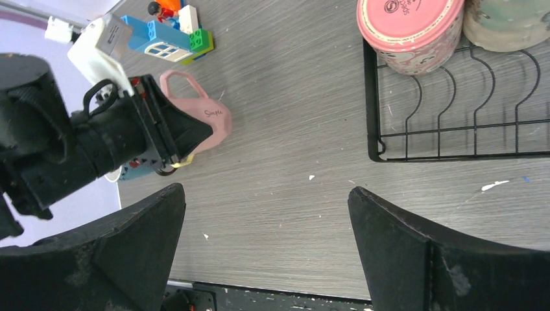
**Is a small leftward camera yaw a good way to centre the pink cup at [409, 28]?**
No

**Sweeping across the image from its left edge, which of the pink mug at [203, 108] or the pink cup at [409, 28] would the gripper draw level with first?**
The pink mug

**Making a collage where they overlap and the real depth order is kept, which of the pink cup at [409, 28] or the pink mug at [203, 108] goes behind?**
The pink mug

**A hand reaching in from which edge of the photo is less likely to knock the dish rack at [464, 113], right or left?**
Left

